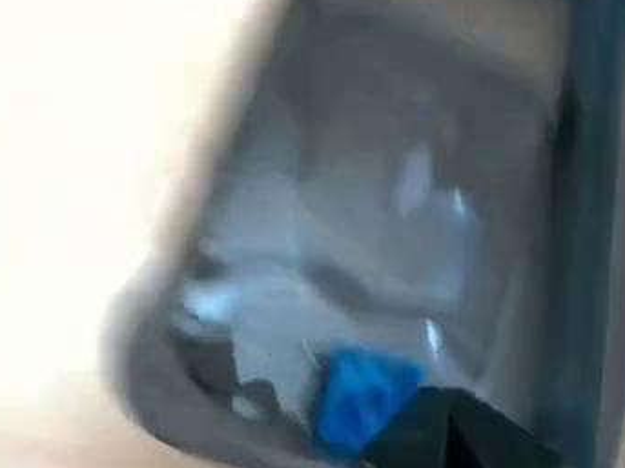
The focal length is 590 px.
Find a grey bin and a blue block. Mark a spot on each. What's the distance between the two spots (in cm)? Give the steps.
Grey bin: pixel (407, 248), depth ≈ 25.1 cm
Blue block: pixel (361, 396), depth ≈ 21.2 cm
Gap in the image plane ≈ 6.0 cm
Depth gap = 25.1 − 21.2 = 3.9 cm
Distance = √(gap in the image plane² + depth gap²) = √(6.0² + 3.9²) = 7.2 cm
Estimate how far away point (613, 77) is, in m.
0.27
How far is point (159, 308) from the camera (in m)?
0.22
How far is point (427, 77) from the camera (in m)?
0.26
